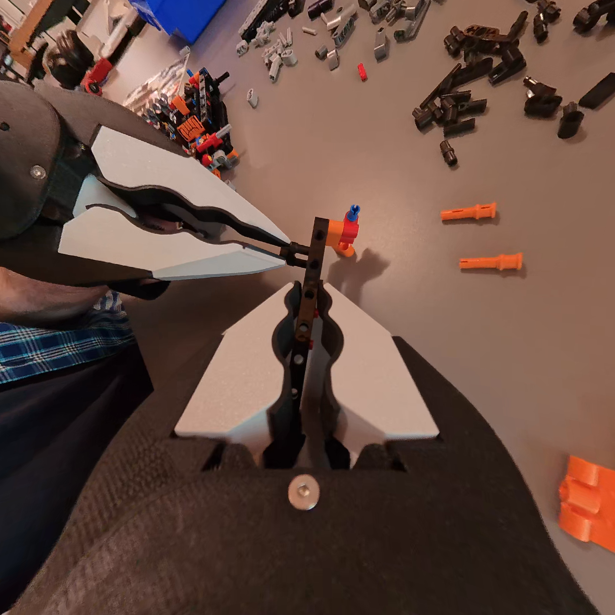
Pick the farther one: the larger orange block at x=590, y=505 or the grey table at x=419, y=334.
The grey table is farther.
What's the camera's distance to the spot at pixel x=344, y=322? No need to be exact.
The camera is 10 centimeters from the spot at pixel x=344, y=322.
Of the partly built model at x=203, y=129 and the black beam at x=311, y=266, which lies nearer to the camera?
Looks like the black beam.
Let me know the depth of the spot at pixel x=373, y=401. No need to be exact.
Approximately 7 centimeters.
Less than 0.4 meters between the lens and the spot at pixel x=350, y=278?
yes
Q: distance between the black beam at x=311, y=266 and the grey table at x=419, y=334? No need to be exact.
I get 7 centimeters.
